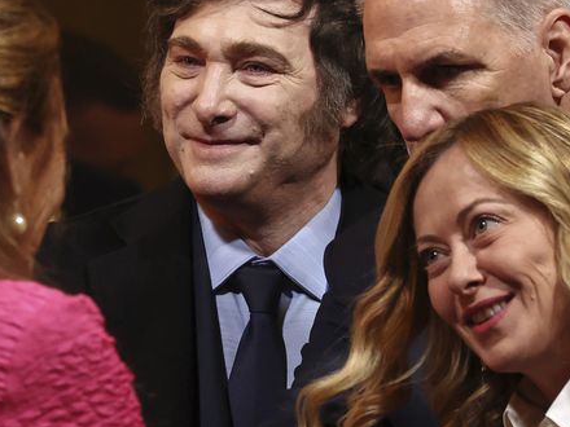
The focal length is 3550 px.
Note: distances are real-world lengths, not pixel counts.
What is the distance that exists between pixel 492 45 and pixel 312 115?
424 mm

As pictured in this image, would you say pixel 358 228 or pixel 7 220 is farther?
pixel 358 228

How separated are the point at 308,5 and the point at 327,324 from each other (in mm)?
591

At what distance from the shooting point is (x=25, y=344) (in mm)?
2968

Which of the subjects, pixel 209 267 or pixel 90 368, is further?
pixel 209 267

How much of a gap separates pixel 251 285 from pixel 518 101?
0.50m

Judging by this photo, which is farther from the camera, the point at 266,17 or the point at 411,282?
the point at 266,17

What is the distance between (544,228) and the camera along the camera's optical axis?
4030mm

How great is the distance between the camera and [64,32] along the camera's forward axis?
886 cm

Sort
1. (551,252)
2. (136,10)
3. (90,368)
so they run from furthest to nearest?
(136,10), (551,252), (90,368)

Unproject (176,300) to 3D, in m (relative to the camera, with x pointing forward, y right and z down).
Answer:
(5.15, -0.16, 0.13)

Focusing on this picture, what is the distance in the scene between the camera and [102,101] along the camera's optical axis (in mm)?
8166

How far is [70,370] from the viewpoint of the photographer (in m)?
3.02

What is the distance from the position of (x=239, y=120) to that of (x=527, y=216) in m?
1.16

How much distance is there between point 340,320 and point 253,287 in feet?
0.75

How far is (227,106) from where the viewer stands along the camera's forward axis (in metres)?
5.12

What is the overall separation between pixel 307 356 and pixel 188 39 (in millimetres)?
585

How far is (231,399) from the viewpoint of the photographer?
501 cm

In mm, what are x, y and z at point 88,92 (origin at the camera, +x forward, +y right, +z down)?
(8237, -456, -281)

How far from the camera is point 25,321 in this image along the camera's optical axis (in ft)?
9.78

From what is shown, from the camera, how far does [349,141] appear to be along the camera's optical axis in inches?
214

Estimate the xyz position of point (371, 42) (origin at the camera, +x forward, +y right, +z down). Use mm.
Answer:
(4989, 121, -241)

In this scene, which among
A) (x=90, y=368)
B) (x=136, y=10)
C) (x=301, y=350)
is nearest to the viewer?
(x=90, y=368)
